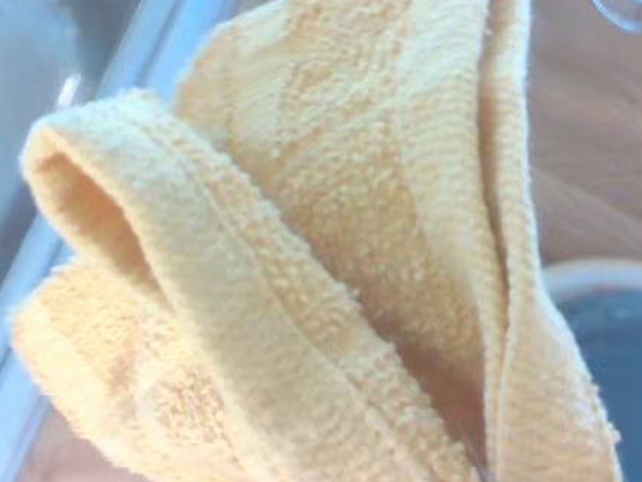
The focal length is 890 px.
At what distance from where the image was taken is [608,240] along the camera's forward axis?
0.513m

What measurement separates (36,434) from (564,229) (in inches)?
11.82

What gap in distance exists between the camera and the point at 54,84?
0.513 m

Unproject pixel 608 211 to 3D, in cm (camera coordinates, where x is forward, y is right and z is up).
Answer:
(51.5, 16.5, 1.7)

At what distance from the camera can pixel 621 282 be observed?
49.7 cm

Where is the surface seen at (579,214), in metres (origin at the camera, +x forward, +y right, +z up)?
(0.511, 0.148, 0.015)

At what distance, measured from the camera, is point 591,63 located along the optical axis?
20.48 inches

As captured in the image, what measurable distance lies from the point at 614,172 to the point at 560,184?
1.40 inches

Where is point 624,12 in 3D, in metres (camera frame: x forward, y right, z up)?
(0.526, 0.178, 0.134)

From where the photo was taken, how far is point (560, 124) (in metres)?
0.513

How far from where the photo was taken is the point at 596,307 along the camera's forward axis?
1.613ft

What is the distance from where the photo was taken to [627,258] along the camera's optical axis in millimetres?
514

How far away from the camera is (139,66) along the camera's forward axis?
1.444 ft

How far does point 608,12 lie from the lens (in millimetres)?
524
